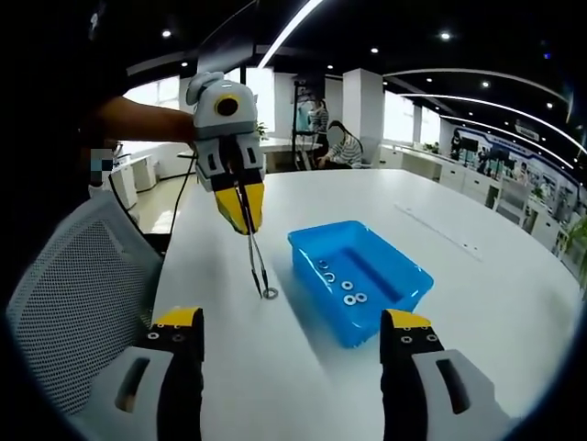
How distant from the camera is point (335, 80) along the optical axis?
3745 millimetres

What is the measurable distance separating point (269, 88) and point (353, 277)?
4.573 m

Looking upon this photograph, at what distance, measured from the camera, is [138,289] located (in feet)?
0.665

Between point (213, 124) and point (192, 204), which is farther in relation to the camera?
point (192, 204)

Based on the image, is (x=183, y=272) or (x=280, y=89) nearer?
(x=183, y=272)

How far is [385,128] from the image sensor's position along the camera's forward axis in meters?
4.299

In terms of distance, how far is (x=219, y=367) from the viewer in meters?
0.141

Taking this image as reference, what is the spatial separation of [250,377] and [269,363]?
24mm

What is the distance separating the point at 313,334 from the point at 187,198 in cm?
55.5

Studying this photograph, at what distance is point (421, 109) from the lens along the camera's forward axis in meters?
4.260

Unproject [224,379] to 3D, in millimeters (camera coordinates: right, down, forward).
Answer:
(-66, 145, 129)

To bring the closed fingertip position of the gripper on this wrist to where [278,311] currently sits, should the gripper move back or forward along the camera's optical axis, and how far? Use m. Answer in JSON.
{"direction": "forward", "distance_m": 0.087}

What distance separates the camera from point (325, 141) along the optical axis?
7.744 ft

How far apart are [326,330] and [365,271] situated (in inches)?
4.63

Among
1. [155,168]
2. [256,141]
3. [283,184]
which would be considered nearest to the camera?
[256,141]

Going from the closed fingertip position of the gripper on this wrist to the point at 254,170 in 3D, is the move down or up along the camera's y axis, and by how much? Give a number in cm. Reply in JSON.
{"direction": "up", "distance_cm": 12.0}

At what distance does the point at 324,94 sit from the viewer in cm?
156.4

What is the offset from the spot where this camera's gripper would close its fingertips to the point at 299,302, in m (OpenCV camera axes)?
(0.001, 0.034, 0.100)

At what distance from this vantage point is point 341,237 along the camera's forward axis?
0.309 metres

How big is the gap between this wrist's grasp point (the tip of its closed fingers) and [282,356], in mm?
78

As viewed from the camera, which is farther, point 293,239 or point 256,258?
point 256,258

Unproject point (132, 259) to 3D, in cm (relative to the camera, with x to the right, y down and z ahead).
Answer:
(-24.9, 5.3, 21.6)

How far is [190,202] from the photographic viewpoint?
51.8 centimetres

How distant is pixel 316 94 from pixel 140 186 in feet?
12.253

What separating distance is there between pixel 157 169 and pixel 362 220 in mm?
4712

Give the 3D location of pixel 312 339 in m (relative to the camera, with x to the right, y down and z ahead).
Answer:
(0.018, 0.121, 0.179)

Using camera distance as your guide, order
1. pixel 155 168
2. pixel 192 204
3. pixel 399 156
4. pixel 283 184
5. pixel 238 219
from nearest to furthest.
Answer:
1. pixel 238 219
2. pixel 192 204
3. pixel 283 184
4. pixel 399 156
5. pixel 155 168
